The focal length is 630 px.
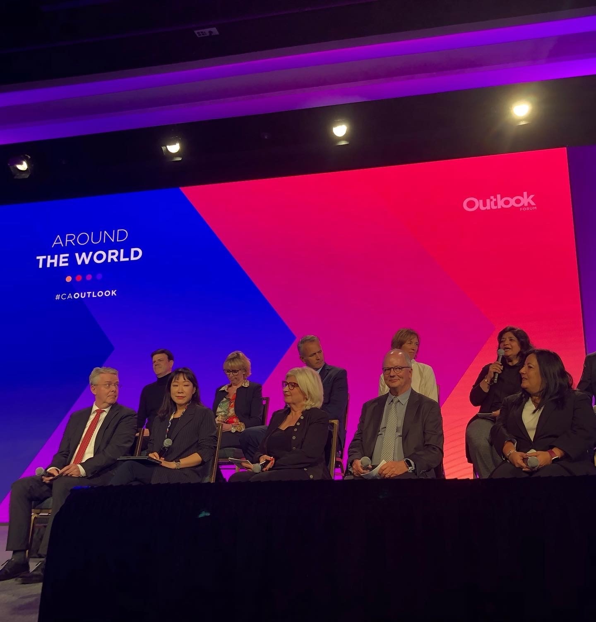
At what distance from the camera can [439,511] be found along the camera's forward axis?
81.4 inches

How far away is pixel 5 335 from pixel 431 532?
5.11 m

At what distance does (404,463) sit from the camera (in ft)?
10.2

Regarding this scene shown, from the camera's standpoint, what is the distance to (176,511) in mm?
2213

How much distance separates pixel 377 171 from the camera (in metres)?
5.54

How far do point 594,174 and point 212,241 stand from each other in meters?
3.29

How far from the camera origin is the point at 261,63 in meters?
5.15

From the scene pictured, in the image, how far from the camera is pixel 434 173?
17.7 ft

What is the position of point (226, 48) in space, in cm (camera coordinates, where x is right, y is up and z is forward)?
(-55, 202, 484)

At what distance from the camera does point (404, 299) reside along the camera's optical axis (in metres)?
5.24

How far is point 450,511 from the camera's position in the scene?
206cm

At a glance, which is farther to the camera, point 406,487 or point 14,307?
point 14,307

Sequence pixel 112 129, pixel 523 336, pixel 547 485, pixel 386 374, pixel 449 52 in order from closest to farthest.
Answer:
pixel 547 485 → pixel 386 374 → pixel 523 336 → pixel 449 52 → pixel 112 129

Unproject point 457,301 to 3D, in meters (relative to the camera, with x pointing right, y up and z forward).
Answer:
(1.30, 0.08, 5.14)

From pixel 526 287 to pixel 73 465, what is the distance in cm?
357

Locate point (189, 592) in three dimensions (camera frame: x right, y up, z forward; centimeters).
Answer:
(-36, -94, 210)

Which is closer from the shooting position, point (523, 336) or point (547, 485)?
point (547, 485)

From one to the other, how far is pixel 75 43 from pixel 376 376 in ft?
11.6

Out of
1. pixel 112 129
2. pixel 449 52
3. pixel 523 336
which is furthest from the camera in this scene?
pixel 112 129

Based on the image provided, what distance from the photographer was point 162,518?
2209 millimetres

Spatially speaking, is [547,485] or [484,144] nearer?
[547,485]

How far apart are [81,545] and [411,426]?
1.74 metres

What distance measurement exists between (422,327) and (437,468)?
192 cm
